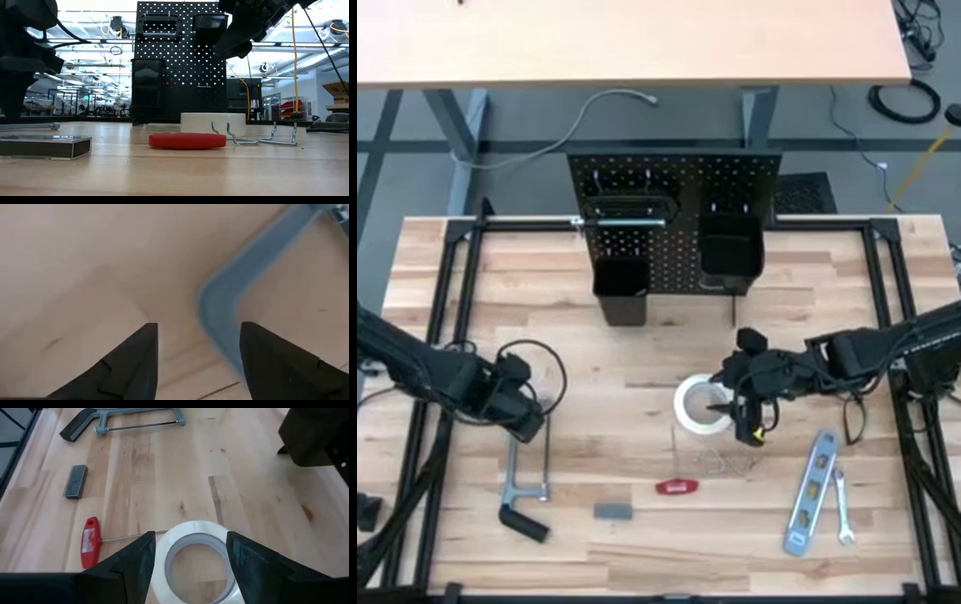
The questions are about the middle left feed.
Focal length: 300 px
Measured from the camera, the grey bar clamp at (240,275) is 4.9 inches away.
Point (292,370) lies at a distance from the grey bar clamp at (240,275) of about 2.4 inches.
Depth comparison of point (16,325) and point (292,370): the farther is point (16,325).
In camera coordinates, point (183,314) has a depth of 5.2 inches.
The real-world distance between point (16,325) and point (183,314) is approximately 3.0 inches.
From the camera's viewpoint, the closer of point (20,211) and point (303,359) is point (303,359).
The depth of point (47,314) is 5.3 inches.
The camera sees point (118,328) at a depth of 5.3 inches.
